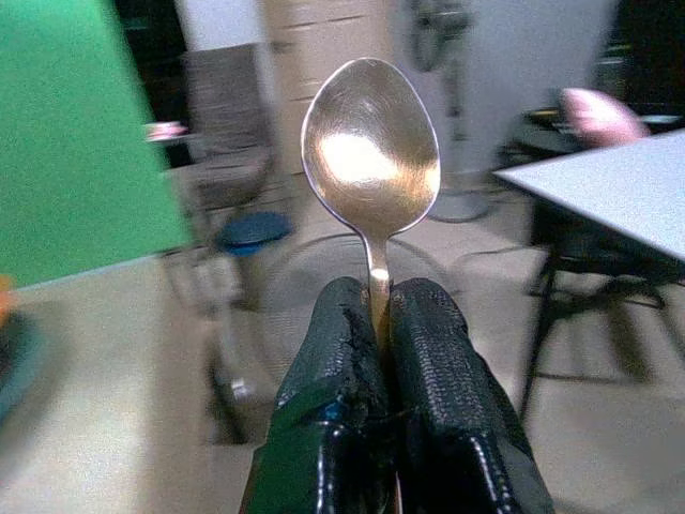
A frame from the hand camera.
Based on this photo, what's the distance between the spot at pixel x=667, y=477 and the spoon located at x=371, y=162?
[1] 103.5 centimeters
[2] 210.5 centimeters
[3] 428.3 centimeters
1
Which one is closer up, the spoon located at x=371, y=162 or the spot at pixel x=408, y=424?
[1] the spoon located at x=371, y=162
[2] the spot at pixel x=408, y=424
2
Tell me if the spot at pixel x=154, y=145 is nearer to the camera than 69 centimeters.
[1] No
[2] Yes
2
